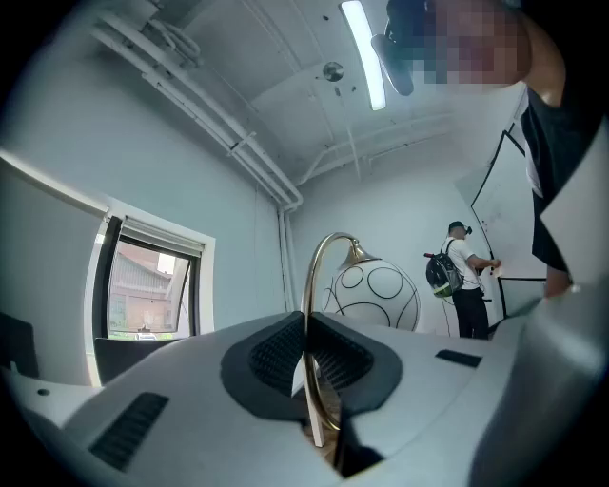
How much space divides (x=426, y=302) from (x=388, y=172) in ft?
6.635

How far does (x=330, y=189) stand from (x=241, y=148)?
1564 millimetres

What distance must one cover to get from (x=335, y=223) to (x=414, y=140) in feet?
6.651

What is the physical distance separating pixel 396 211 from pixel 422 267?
2.827 feet

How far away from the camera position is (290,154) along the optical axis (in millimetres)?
2158

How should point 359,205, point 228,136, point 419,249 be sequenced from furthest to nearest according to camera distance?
1. point 359,205
2. point 419,249
3. point 228,136

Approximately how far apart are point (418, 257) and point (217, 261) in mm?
2300

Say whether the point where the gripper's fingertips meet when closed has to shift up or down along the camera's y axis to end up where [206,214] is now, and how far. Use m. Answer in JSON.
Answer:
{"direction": "up", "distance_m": 0.309}

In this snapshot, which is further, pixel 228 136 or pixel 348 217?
pixel 348 217

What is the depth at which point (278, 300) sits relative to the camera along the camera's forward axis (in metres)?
1.679

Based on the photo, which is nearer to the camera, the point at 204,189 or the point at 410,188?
the point at 204,189

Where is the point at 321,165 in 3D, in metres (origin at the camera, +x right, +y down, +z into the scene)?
(0.309, -1.380, 2.335)

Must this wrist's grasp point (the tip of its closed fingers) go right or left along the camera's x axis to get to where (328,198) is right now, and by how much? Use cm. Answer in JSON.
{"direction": "right", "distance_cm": 42.2}

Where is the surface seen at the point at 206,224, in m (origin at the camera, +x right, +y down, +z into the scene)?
(-0.844, -0.168, 1.102)

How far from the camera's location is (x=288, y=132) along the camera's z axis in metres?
1.807

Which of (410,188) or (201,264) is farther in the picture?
(410,188)

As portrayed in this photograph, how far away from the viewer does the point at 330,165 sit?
2196 mm

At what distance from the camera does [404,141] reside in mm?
1791

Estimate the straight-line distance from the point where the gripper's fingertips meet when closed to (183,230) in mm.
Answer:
1250

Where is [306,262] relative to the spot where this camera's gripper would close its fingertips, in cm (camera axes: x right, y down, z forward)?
(4.4, 25.9, 214.0)

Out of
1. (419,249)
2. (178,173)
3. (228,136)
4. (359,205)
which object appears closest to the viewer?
(178,173)

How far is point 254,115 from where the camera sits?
1.496 m

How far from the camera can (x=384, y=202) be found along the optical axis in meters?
1.956

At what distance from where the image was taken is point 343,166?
240.0 cm

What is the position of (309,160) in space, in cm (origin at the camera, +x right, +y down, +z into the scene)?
(10.7, -145.0, 229.8)

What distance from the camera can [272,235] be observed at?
2.006 metres

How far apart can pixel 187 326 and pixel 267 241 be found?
4.256 ft
